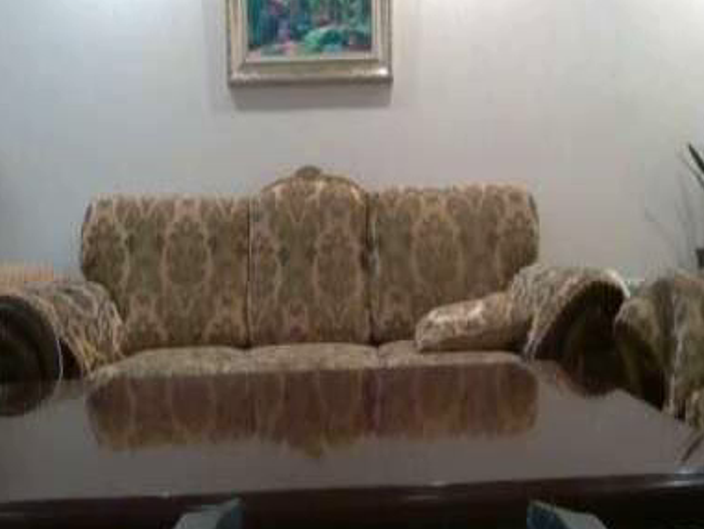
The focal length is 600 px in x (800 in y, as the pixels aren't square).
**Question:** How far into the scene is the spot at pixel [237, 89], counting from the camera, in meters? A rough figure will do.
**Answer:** approximately 2.92 m

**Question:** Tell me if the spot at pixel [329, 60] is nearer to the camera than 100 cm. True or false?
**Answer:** false

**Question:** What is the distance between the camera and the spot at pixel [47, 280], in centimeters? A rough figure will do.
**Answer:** approximately 259 cm

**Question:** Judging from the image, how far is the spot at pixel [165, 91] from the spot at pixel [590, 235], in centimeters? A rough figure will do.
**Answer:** approximately 212 cm

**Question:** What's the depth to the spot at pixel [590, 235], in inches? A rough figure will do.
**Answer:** approximately 117 in

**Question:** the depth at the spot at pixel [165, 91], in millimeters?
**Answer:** approximately 2917 mm

